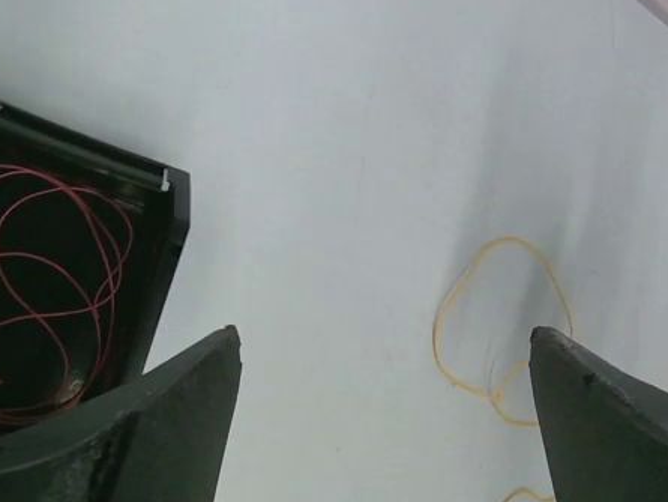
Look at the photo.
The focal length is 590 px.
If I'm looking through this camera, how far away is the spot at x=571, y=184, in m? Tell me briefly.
The spot at x=571, y=184 is at a depth of 0.564 m.
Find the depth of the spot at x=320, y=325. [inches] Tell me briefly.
From the viewpoint of this photo, the spot at x=320, y=325 is 17.4 in away.
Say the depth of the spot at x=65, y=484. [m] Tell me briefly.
The distance between the lens and the spot at x=65, y=484 is 0.073 m.
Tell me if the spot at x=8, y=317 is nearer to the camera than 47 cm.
Yes
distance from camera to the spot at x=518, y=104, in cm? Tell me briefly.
The spot at x=518, y=104 is at a depth of 53.7 cm.
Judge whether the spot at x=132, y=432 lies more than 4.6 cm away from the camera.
Yes
